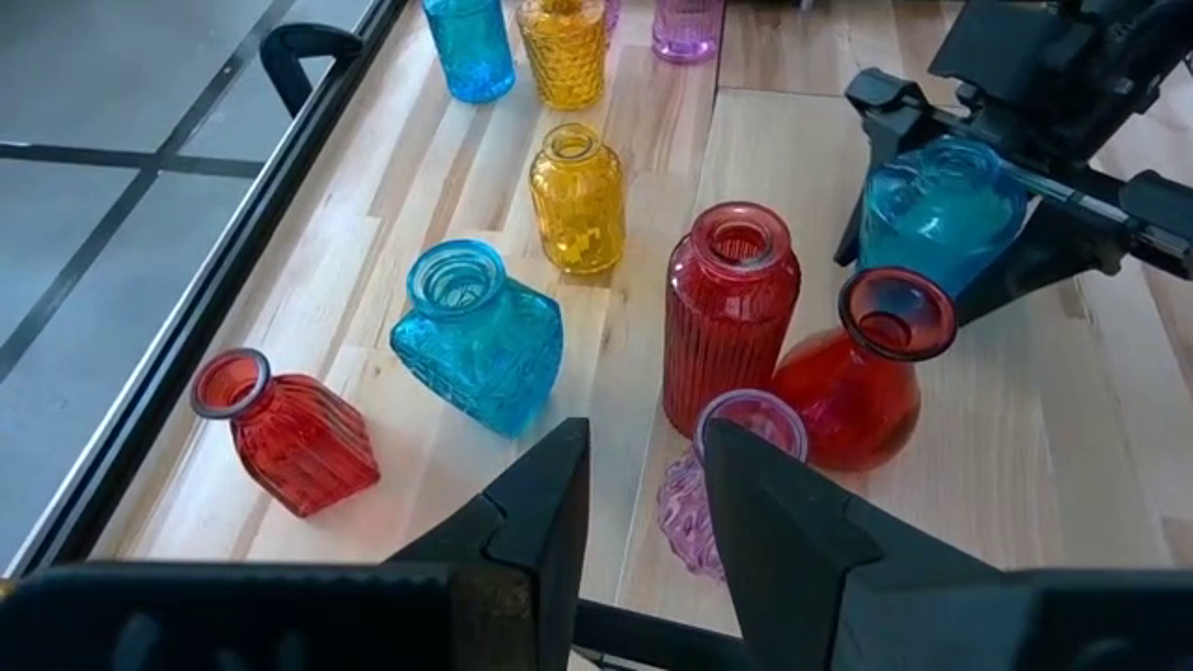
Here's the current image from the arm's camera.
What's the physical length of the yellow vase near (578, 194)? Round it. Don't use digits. Ten centimetres.
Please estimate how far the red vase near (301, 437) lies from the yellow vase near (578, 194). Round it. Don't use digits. Twenty-one centimetres.
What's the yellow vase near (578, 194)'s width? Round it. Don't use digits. Six centimetres.
